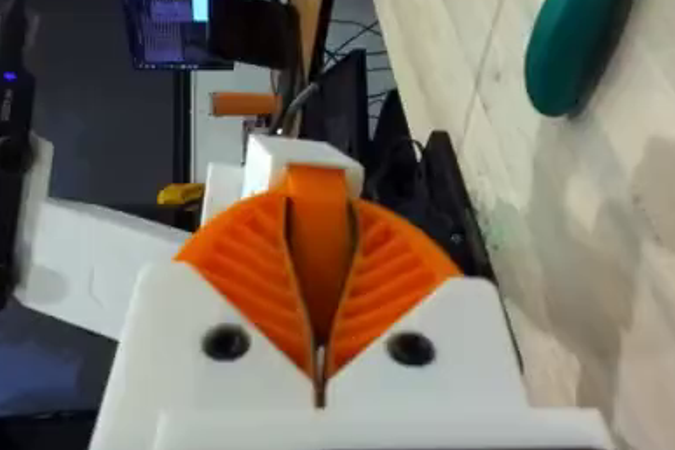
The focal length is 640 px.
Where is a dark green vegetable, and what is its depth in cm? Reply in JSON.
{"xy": [579, 23], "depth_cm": 29.7}
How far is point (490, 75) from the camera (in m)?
0.431
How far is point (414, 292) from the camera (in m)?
0.129
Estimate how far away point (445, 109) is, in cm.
51.1
